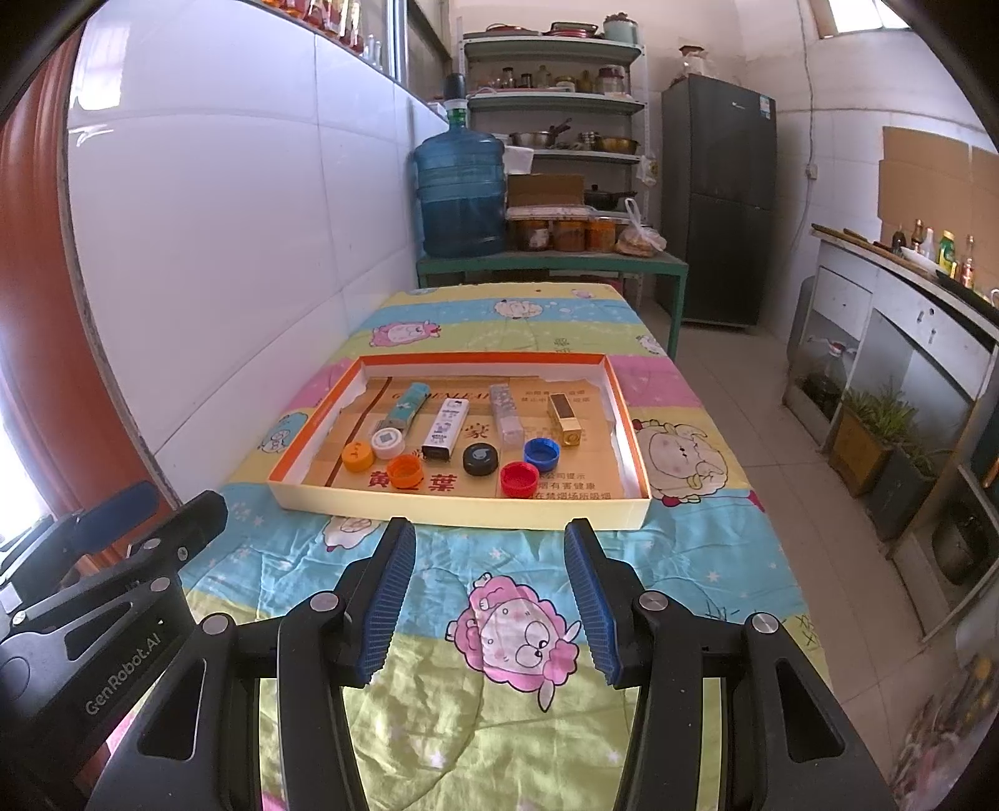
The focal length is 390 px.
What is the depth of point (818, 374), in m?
1.098
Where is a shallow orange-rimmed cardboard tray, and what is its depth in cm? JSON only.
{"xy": [494, 511], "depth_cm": 26.3}
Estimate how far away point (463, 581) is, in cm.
24.1
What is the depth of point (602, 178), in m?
1.900
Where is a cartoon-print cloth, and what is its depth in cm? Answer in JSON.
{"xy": [487, 708], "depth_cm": 16.9}
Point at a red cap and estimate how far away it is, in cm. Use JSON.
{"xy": [518, 477], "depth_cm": 31.2}
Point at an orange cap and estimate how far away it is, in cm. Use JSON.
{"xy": [359, 457], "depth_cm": 32.6}
